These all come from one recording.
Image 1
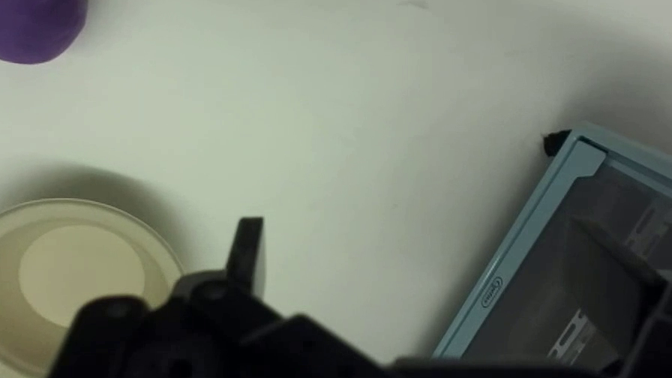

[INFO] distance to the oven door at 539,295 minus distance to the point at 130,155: 102 millimeters
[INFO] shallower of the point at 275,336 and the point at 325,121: the point at 275,336
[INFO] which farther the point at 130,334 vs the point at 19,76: the point at 19,76
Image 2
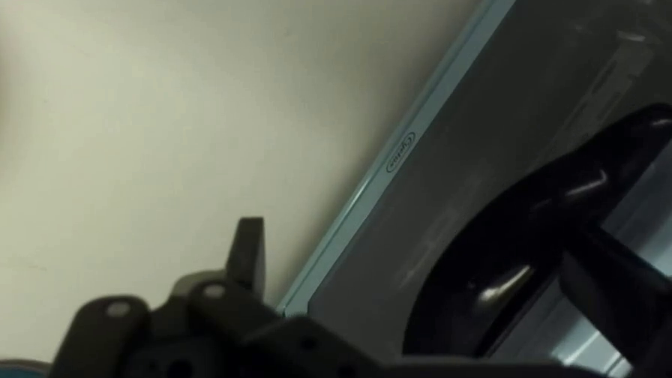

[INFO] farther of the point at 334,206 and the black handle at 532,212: the point at 334,206
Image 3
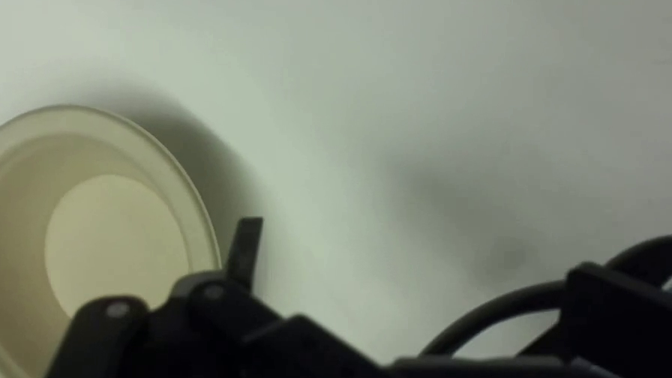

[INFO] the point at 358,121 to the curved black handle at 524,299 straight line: 101 millimeters
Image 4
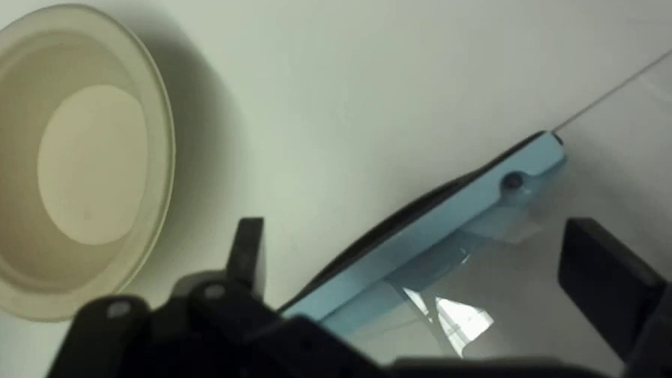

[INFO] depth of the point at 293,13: 258 millimeters
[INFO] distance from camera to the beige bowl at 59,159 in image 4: 310 millimeters
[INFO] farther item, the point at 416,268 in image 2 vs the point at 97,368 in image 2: the point at 416,268 in image 2
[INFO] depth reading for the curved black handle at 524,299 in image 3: 228 millimeters
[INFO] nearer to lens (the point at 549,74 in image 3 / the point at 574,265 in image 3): the point at 574,265 in image 3
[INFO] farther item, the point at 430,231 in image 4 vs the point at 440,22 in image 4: the point at 440,22 in image 4
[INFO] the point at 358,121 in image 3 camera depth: 247 millimeters
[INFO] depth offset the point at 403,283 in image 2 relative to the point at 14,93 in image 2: 88 millimeters
